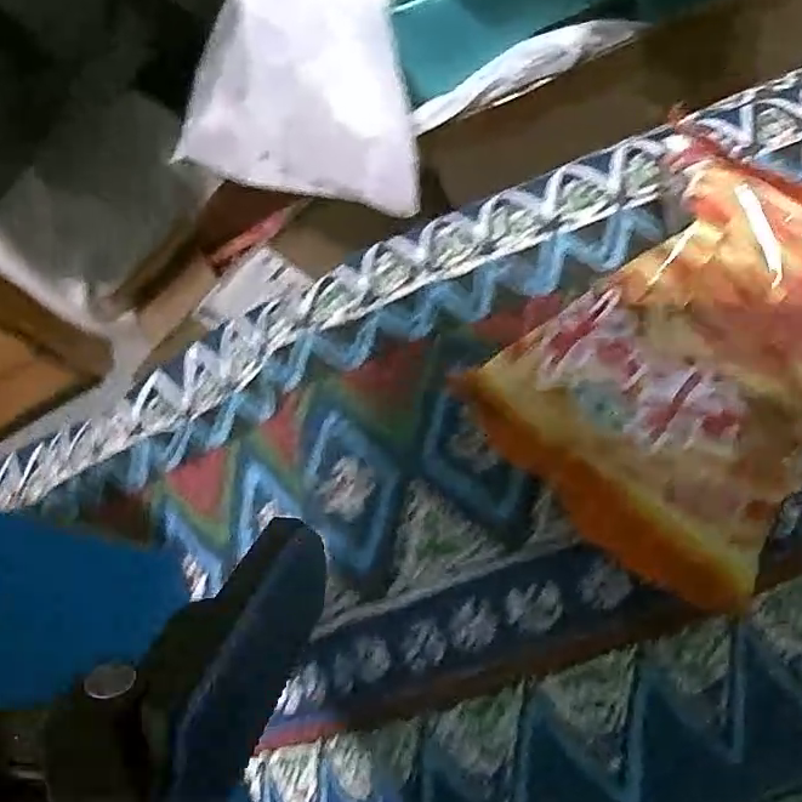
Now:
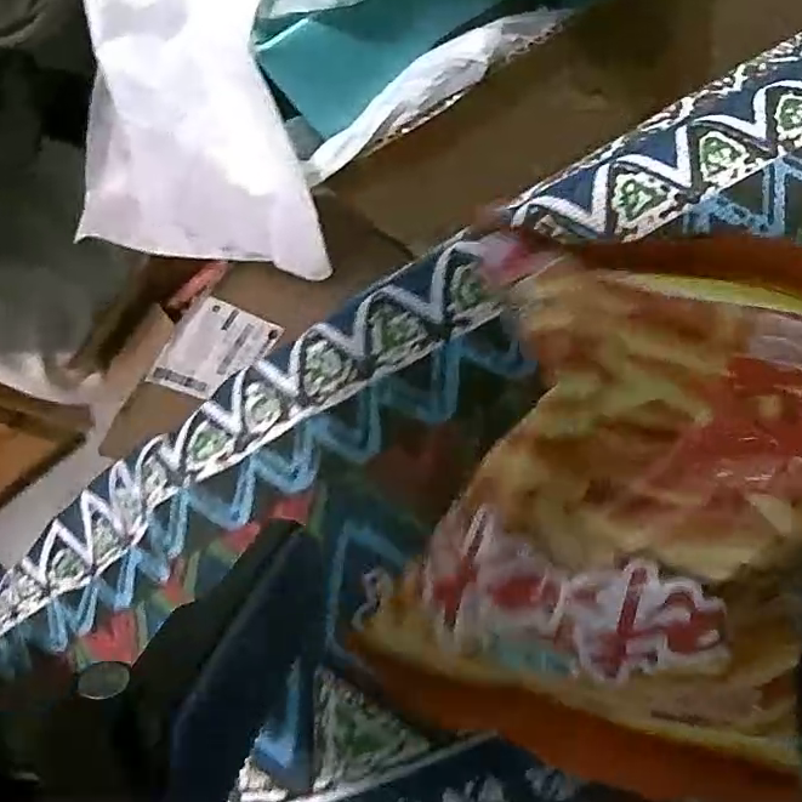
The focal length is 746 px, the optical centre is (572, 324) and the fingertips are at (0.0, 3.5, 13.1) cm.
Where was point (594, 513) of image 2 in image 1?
[684, 323]
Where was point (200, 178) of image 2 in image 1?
[309, 118]
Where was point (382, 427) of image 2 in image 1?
[494, 295]
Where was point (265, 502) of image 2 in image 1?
[383, 348]
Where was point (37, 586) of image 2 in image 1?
[125, 427]
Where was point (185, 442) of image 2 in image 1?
[315, 299]
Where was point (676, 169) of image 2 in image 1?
[741, 131]
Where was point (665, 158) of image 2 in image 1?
[733, 123]
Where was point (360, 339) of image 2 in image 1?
[484, 226]
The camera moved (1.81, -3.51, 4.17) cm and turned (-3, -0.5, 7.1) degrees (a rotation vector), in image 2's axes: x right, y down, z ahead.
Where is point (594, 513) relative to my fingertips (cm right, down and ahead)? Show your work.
In image 1: (684, 323)
Lens distortion: small
With the camera's turn undone = (684, 323) rotated by (3, 0.5, -7.1) degrees = (687, 270)
Parallax in y = 270 − 513 = -243 px
Pixels from centre = 270 − 324 = -54 px
Depth = (focal length × move down − pixels from centre × move ahead) / parallax = (746 × (-3.51) − (-54) × 4.17) / (-243) = (-2618.46 − (-225.18)) / (-243) = -2393.28 / (-243) = 9.8 cm
Right of the camera = (x − centre x) × depth / focal length = (594 − 572) × 9.8 / 746 = 0.3 cm
Down from the camera = (y − centre y) × depth / focal length = (513 − 324) × 9.8 / 746 = 2.5 cm
From the fingertips = (right, down, depth) − fingertips = (0.3, 2.5, 9.8) − (0.0, 3.5, 13.1) = (0.3, -1.0, -3.3) cm
Is that point where the fingertips would close? maybe
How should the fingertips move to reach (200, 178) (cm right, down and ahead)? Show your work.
In image 1: (309, 118)
Lens distortion: too large to triangulate
Depth ≈ 24.1 cm
Right of the camera ≈ -13.4 cm
Down from the camera ≈ -5.2 cm
From the fingertips = (right, down, depth) − fingertips = (-13.4, -5.2, 24.1) − (0.0, 3.5, 13.1) = (-13.4, -8.7, 11.0) cm
Is that point where the fingertips would close? no
